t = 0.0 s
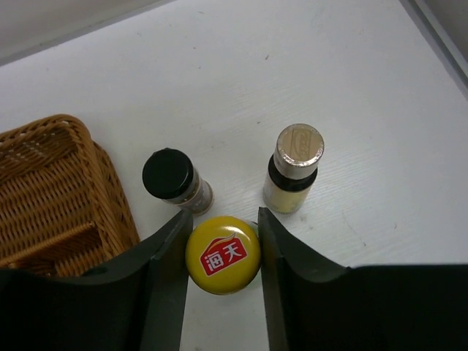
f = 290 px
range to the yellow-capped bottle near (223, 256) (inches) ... 4.5
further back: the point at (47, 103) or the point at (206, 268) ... point at (47, 103)
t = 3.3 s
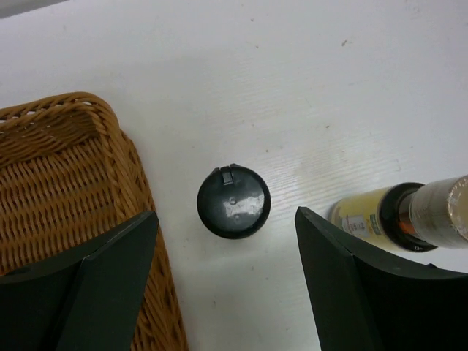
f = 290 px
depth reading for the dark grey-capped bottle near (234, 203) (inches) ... 6.2
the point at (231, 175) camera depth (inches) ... 6.3
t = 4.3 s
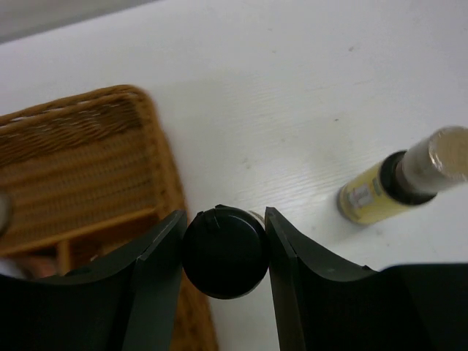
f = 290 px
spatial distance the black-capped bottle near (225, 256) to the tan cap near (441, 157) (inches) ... 4.5
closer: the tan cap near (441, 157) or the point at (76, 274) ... point at (76, 274)
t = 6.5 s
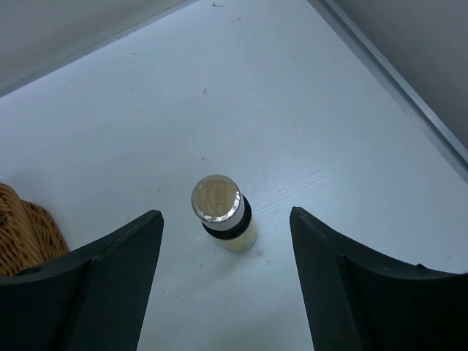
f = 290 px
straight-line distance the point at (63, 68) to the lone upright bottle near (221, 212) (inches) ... 14.4
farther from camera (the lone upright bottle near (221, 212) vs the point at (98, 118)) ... point at (98, 118)
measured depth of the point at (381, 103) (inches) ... 13.4
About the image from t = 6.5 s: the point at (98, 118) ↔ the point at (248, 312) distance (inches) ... 11.4
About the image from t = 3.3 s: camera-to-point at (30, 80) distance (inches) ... 11.9
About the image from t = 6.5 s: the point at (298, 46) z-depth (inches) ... 14.6
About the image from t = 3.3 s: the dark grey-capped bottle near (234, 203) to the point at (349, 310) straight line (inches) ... 3.5
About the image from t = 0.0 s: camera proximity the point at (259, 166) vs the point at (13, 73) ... point at (259, 166)
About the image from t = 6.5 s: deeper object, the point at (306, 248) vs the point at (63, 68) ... point at (63, 68)
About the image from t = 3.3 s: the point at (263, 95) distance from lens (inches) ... 11.1
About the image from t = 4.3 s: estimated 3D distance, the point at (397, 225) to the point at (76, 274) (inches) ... 11.2
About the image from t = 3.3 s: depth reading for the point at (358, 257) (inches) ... 3.2
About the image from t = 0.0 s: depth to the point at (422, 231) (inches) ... 11.6
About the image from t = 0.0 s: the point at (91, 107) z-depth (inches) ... 14.5
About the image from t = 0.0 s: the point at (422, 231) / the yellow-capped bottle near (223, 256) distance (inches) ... 10.6
